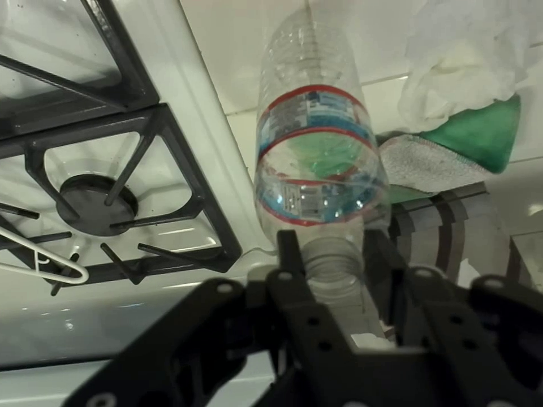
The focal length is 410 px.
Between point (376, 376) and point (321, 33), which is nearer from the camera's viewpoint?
point (376, 376)

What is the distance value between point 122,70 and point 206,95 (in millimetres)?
66

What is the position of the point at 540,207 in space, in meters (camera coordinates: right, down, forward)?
(0.268, 0.004, 0.423)

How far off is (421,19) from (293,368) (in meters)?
0.265

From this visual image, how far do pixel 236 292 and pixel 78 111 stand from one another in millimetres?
279

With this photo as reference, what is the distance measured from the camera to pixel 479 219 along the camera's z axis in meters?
0.343

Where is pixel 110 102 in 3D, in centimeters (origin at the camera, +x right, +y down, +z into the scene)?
(-12.0, -7.5, 30.5)

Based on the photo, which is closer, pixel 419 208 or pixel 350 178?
pixel 350 178

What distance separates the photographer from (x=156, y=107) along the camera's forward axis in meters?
0.337

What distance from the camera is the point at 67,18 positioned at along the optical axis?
0.308m

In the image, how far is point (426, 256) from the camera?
33.7cm

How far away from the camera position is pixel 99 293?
0.563 meters

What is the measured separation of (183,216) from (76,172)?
0.121 meters

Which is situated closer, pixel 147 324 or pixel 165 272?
pixel 165 272

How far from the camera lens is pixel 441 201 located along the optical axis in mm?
367

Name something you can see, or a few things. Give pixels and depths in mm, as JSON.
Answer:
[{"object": "green cloth", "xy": [482, 136], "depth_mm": 338}]

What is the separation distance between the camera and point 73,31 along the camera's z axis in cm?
31.6

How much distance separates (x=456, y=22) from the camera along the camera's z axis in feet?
0.892
